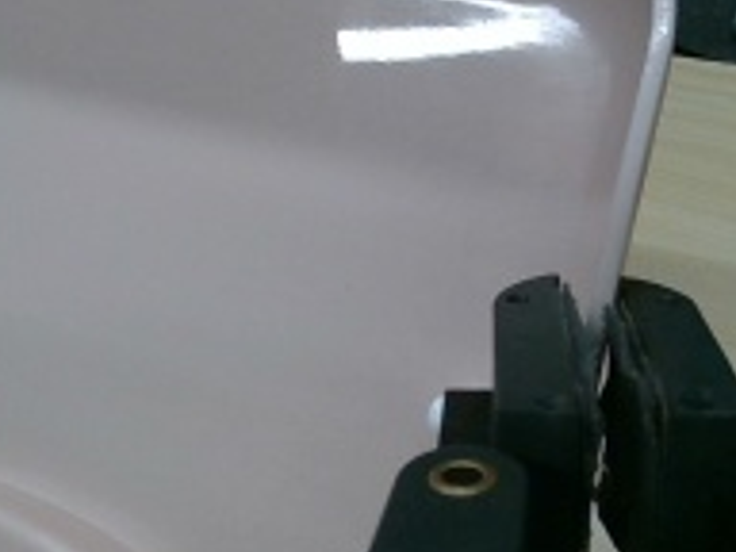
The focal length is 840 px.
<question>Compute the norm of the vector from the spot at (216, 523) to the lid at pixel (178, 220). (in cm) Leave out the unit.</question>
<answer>6.2</answer>
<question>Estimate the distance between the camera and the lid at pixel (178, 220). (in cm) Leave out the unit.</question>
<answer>18.1</answer>
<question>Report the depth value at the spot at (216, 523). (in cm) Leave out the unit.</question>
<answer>17.5</answer>
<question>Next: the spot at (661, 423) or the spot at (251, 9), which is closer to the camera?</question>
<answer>spot at (661, 423)</answer>
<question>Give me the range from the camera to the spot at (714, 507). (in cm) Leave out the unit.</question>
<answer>7.1</answer>
